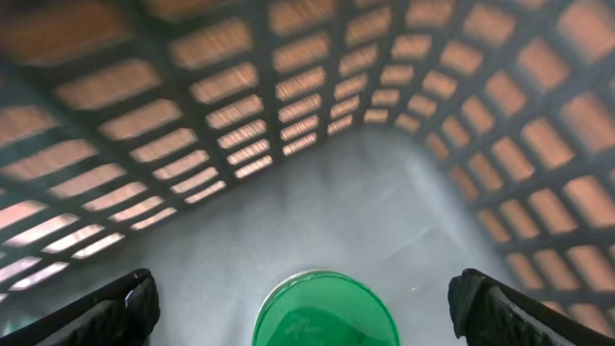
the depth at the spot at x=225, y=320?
around 8.3 inches
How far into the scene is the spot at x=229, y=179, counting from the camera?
around 8.3 inches
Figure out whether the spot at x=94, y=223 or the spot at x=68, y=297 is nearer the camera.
the spot at x=94, y=223
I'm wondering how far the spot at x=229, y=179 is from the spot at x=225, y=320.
around 3.7 inches
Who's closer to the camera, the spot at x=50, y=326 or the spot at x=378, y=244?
the spot at x=50, y=326
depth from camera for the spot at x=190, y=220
around 8.8 inches
